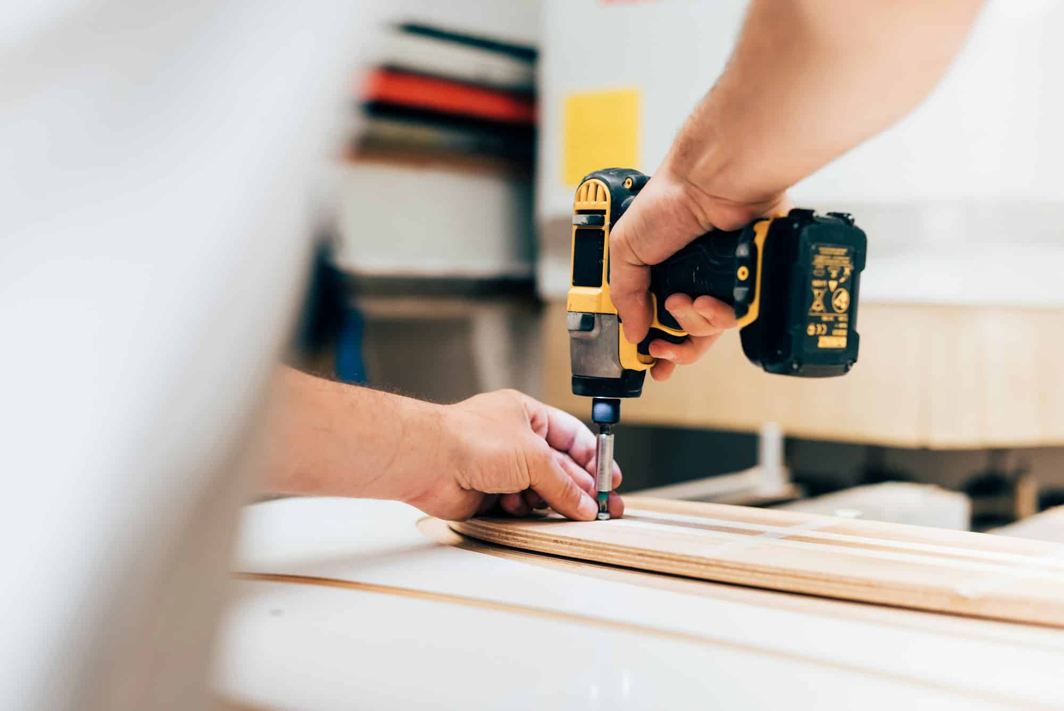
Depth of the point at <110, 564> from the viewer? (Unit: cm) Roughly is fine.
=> 55 cm
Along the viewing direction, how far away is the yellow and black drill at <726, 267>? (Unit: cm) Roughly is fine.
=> 99 cm
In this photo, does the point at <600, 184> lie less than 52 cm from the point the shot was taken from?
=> No
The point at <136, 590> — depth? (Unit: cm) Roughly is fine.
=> 56 cm
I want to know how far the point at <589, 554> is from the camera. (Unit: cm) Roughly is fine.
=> 105 cm
